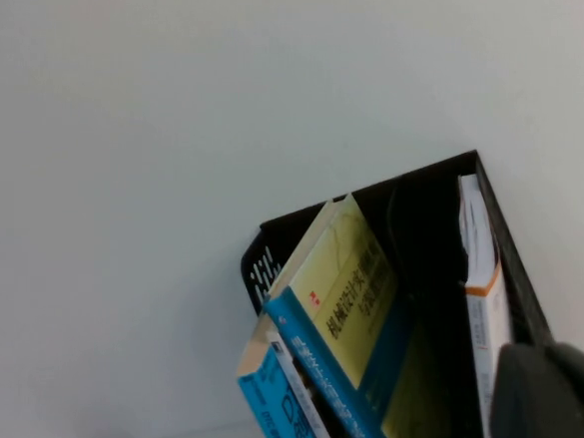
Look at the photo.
Query: Need to know the nearer one: the spot at pixel (x=156, y=337) or the spot at pixel (x=83, y=122).
Result: spot at pixel (x=83, y=122)
Query: What depth does the camera see the spot at pixel (x=335, y=247) at? (in cm) Number only.
Result: 56.8
Query: If you measured from the camera, would the spot at pixel (x=81, y=235) or the spot at pixel (x=145, y=73) be closer?
Result: spot at pixel (x=145, y=73)
